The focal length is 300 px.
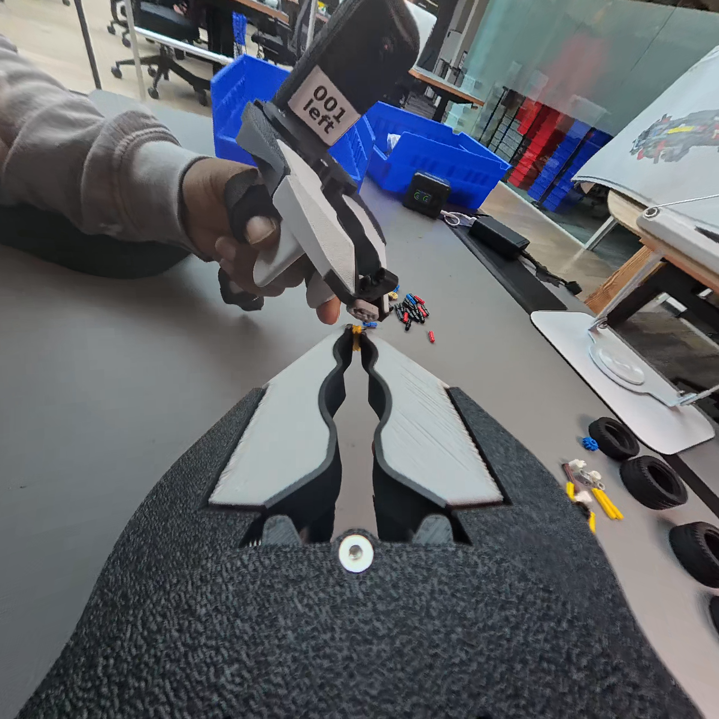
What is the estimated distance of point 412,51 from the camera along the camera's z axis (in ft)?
0.568

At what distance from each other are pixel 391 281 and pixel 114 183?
0.219 m

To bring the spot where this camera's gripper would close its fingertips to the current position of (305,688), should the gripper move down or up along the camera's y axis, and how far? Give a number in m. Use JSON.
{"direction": "down", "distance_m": 0.056}

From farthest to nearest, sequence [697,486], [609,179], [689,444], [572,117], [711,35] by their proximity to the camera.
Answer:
[572,117] → [711,35] → [609,179] → [689,444] → [697,486]

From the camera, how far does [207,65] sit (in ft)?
9.895

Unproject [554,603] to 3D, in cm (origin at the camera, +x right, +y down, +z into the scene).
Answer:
(3.0, 3.7, 4.6)

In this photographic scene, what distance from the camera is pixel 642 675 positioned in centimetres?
4.2

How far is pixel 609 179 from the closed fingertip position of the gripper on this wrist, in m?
0.431

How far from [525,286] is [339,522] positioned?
0.489 m

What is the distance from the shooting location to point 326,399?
95mm

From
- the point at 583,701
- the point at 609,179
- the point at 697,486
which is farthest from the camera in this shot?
the point at 609,179

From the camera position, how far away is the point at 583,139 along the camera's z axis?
145.40 inches

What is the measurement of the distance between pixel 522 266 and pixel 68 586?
67.4 cm

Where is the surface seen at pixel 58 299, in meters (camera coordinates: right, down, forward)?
(-0.227, -0.046, 0.228)

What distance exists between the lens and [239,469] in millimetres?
70

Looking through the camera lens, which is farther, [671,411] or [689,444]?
[671,411]

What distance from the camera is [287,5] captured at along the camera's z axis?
2.673 metres

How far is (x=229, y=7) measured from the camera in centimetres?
202.1

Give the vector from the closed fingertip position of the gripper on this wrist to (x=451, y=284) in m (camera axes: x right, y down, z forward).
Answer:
(0.132, -0.093, 0.283)

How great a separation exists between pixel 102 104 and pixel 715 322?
199.5 centimetres

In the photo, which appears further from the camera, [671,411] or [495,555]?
[671,411]

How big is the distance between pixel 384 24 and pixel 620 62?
5128mm

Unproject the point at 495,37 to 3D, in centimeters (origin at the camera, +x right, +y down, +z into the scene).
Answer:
(201.0, -476.6, 446.7)

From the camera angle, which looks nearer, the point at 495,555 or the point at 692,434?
the point at 495,555

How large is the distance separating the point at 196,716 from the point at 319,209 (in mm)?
146

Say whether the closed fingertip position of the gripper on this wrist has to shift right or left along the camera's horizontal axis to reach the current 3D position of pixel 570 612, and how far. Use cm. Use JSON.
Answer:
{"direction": "right", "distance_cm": 3.2}

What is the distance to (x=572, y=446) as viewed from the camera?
11.44 inches
